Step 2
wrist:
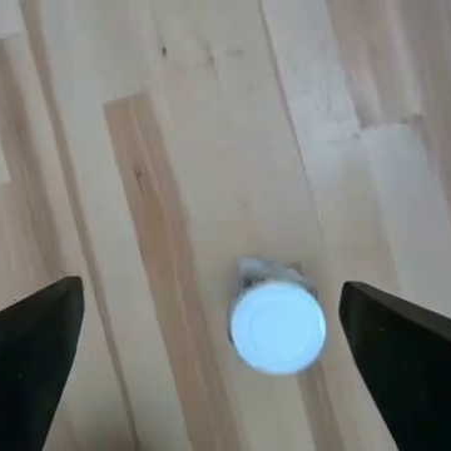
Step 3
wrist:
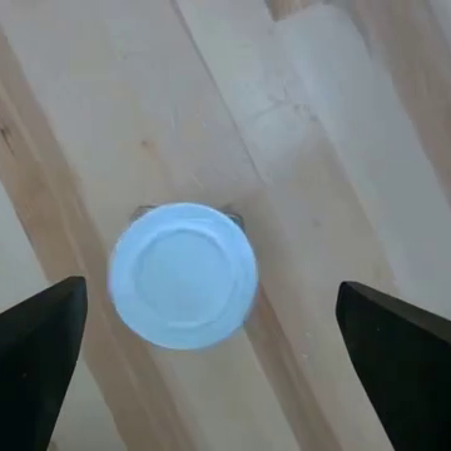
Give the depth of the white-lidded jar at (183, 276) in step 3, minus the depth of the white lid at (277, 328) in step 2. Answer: -2.9 inches
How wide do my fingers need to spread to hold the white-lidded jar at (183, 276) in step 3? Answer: 1.7 inches
